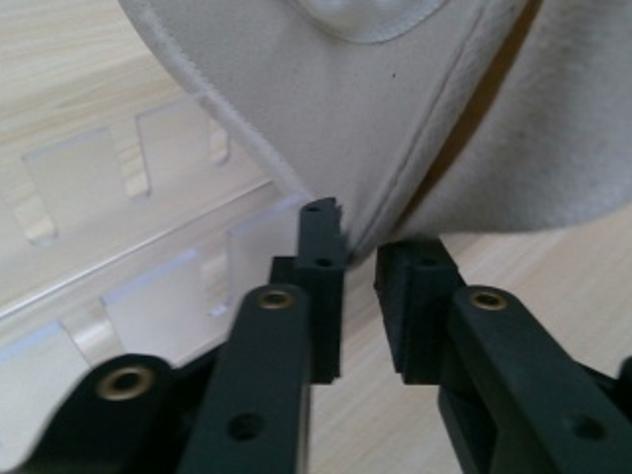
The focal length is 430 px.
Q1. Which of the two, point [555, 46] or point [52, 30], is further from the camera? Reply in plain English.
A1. As for point [555, 46] and point [52, 30], the farther away is point [52, 30].

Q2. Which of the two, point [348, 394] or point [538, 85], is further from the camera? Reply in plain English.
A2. As for point [348, 394] and point [538, 85], the farther away is point [348, 394].

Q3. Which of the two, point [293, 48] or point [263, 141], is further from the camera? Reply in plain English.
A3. As for point [293, 48] and point [263, 141], the farther away is point [263, 141].

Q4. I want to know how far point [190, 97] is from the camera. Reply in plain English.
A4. Along the camera's viewing axis, point [190, 97] is 16.5 cm out.

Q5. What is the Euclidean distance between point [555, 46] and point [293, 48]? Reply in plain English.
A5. The straight-line distance between point [555, 46] and point [293, 48] is 9.2 cm.

